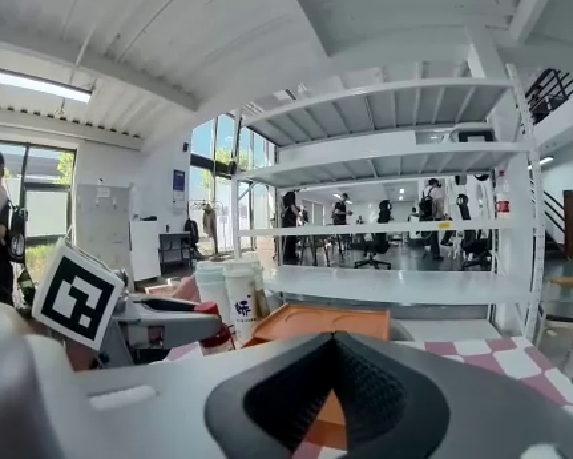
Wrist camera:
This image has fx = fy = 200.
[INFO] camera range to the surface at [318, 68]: 1.73 metres.
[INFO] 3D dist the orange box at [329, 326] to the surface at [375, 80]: 7.40 metres.
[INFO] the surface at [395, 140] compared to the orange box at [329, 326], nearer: The orange box at [329, 326].
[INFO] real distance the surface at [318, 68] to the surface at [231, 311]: 2.27 metres.
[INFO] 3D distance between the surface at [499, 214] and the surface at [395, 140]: 4.80 metres.
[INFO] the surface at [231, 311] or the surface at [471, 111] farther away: The surface at [471, 111].
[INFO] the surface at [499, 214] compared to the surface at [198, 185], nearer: The surface at [499, 214].
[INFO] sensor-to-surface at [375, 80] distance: 5.15 metres.
